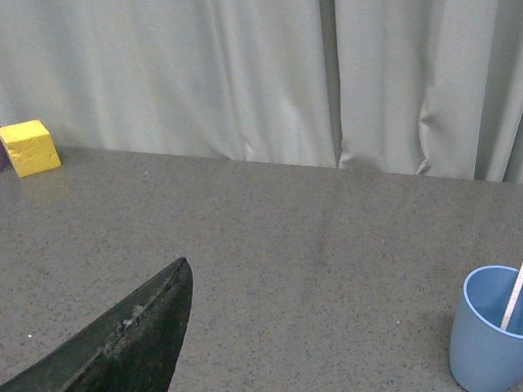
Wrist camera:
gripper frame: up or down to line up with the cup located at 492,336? down
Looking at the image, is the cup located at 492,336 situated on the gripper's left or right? right
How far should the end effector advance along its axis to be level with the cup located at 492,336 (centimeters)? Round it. 14cm
